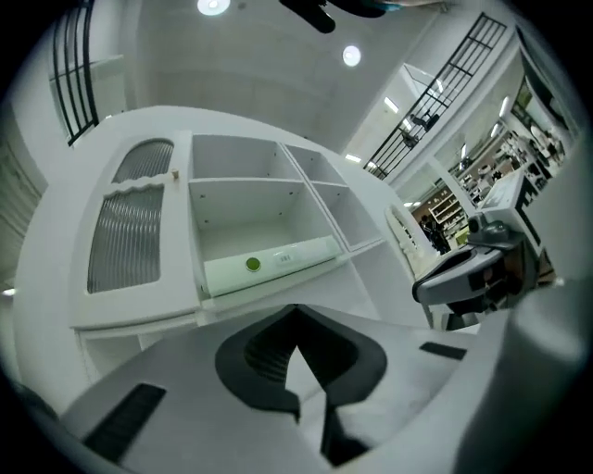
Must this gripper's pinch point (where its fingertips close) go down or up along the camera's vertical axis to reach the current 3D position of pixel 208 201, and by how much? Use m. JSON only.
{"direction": "up", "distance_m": 0.164}

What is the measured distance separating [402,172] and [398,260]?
164.19 inches

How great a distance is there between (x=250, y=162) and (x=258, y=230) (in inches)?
14.62

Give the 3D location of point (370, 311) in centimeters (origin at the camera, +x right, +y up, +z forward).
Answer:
(39.1, -39.8, 63.4)

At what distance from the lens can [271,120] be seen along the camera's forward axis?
3446 millimetres

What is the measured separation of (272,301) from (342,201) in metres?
0.591

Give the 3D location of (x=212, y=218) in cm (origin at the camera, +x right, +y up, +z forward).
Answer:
(-30.4, 6.3, 46.5)

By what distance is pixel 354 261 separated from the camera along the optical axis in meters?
0.736

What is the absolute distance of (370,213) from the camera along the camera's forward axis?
2.023 ft

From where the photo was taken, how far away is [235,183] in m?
0.385

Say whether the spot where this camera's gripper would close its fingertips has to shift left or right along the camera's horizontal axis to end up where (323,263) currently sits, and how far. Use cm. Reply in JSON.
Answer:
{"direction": "right", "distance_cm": 6.6}

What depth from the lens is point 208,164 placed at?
552 millimetres

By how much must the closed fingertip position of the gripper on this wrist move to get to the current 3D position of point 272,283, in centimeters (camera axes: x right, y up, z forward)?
(-5.5, -4.5, 16.8)

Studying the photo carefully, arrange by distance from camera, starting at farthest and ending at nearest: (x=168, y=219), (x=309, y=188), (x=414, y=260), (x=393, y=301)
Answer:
(x=414, y=260)
(x=393, y=301)
(x=309, y=188)
(x=168, y=219)

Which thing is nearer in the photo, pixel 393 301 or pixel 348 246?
pixel 348 246

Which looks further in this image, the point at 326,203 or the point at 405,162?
the point at 405,162

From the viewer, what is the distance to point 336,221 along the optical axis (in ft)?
2.527

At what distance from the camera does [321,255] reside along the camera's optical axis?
33.5 cm

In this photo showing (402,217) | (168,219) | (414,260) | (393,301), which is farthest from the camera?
(402,217)

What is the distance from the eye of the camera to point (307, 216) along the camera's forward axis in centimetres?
53.5

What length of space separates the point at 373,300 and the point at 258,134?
63.29 inches

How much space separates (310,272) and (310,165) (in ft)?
2.431

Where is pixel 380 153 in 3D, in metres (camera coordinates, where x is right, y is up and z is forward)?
(2.900, 2.863, 3.963)

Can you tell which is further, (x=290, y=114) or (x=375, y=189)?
(x=290, y=114)

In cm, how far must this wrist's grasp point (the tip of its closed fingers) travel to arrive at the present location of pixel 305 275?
21.9

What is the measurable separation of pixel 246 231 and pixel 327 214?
1.106 feet

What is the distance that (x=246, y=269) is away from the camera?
24.4 centimetres
